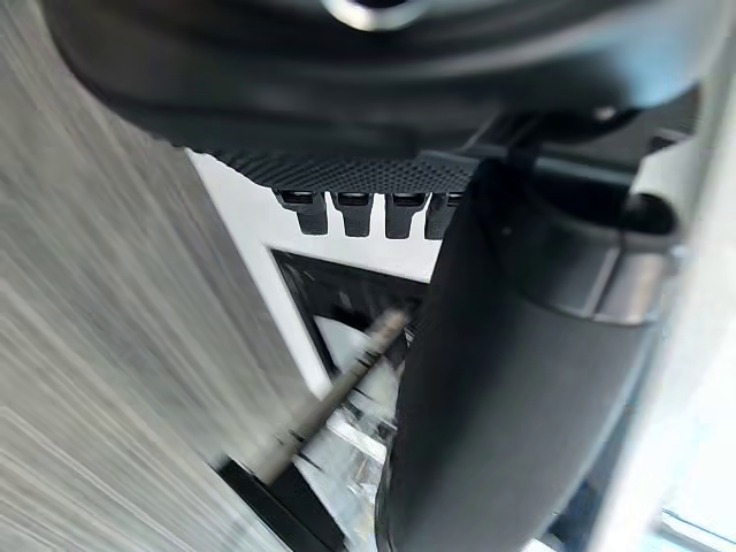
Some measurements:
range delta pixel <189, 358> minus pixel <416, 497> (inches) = 26.6
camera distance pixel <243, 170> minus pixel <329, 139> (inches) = 1.1
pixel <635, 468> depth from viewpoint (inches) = 15.0
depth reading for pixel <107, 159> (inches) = 21.7
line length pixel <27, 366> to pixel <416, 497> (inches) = 29.0
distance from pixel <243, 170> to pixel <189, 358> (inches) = 30.7
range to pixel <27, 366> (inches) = 20.7
